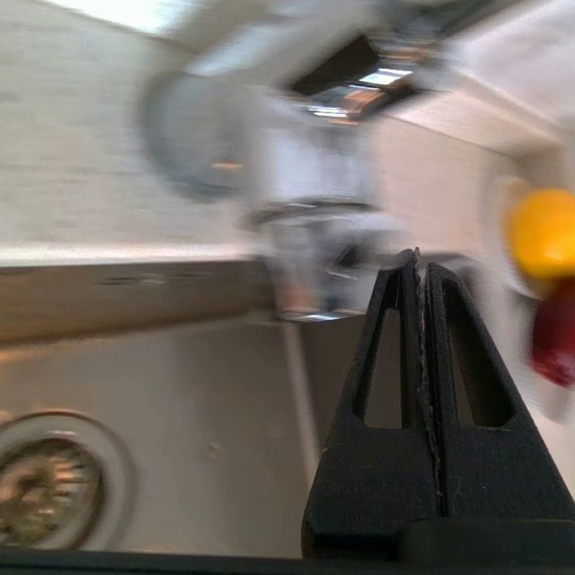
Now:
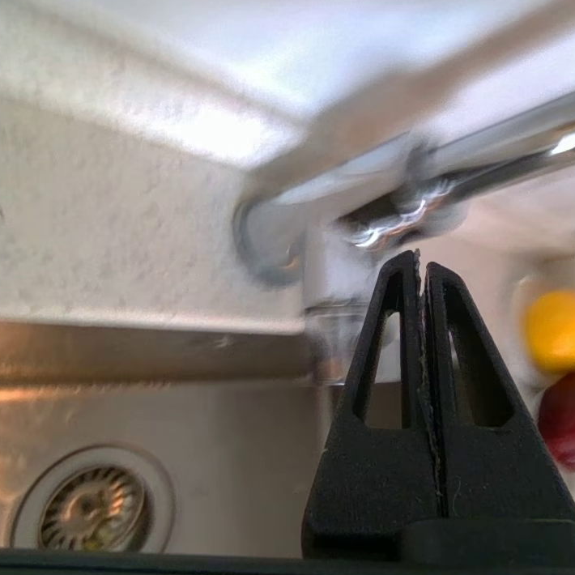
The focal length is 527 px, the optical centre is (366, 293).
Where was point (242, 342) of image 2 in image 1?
[179, 278]
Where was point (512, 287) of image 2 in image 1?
[493, 187]
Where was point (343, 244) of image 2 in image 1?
[293, 126]
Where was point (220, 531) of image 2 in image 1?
[191, 491]
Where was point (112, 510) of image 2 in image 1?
[59, 485]
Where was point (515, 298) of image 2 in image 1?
[497, 201]
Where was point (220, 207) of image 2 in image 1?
[120, 93]
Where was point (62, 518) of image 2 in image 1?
[0, 498]
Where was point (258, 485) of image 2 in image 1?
[228, 436]
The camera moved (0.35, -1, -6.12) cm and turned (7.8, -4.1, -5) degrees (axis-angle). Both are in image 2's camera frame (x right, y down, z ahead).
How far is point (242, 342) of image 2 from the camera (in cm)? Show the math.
In image 1: (179, 278)
Lens distortion: small
Without the rotation = (179, 278) rotated by (-7.8, 4.1, 5) degrees = (219, 335)
Parallax in x = 219 - 242 = -23 px
Pixels from centre = 219 - 366 = -147 px
Depth = (focal length * move right - pixels from centre * move ahead) / parallax = (527 * 0.35 - (-147) * (-6.12)) / (-23) = (184.45 - 899.64) / (-23) = -715.19 / (-23) = 31.1 cm
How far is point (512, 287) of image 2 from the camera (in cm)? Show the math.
In image 1: (493, 187)
Lens distortion: small
Without the rotation = (493, 187) rotated by (-7.8, 4.1, 5) degrees = (537, 272)
Parallax in x = 537 - 512 = 25 px
Pixels from centre = 537 - 366 = 171 px
Depth = (focal length * move right - pixels from centre * move ahead) / parallax = (527 * 0.35 - 171 * (-6.12)) / 25 = (184.45 - (-1046.52)) / 25 = 1230.97 / 25 = 49.2 cm
